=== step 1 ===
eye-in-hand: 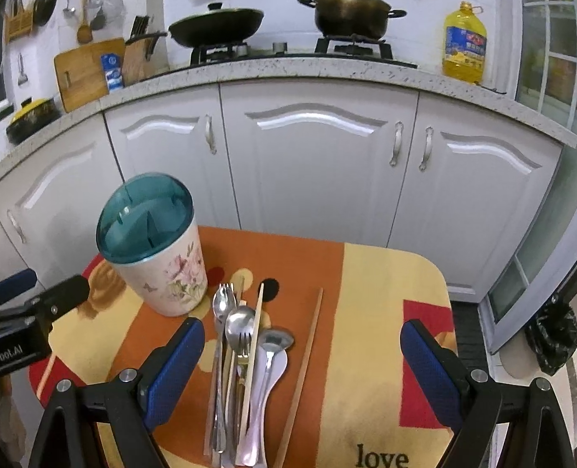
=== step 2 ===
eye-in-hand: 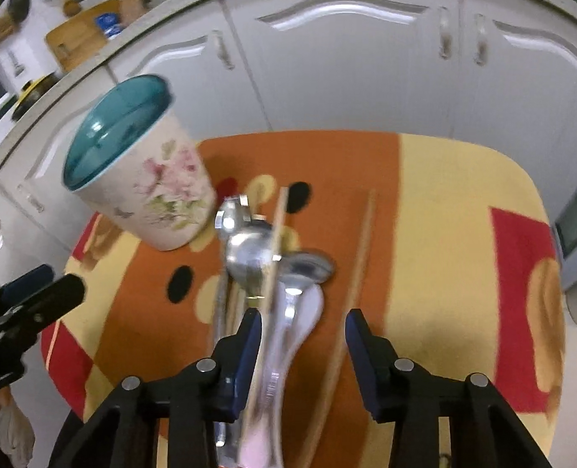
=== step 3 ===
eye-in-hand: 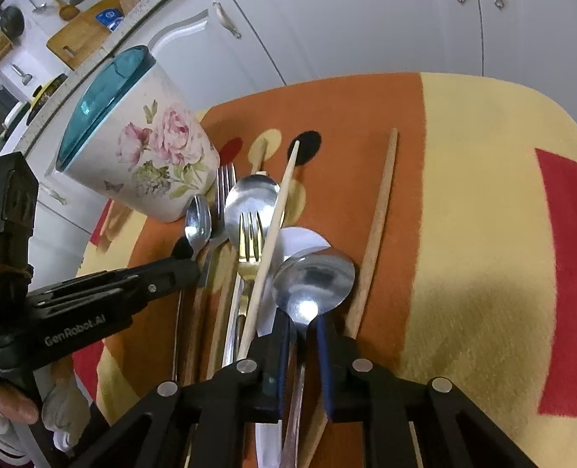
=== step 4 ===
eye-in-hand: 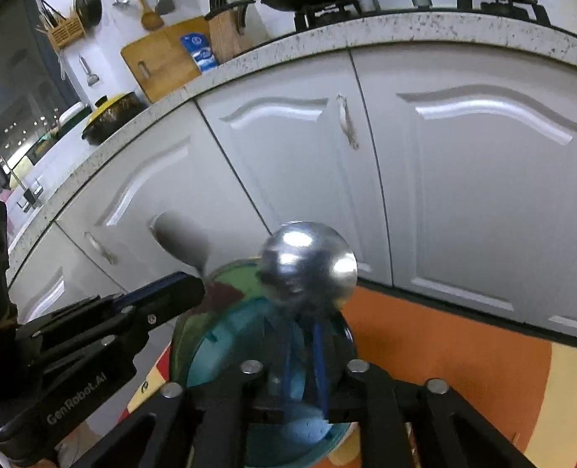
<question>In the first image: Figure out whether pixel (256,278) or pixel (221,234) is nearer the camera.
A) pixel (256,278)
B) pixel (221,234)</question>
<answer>A</answer>
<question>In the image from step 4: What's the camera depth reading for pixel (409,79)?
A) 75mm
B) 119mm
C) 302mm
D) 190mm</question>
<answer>C</answer>
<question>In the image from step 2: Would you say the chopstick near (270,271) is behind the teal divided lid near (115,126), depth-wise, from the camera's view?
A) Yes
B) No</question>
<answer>B</answer>
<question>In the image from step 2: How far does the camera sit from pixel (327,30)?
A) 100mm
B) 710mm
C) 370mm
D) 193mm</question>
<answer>C</answer>
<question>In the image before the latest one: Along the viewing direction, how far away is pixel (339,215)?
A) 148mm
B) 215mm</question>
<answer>A</answer>
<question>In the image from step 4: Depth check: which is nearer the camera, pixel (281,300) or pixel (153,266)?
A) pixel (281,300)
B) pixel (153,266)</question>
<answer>A</answer>
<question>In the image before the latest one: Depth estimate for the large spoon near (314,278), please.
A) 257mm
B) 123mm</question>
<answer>B</answer>
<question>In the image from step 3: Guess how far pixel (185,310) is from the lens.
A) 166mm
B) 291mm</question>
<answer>A</answer>
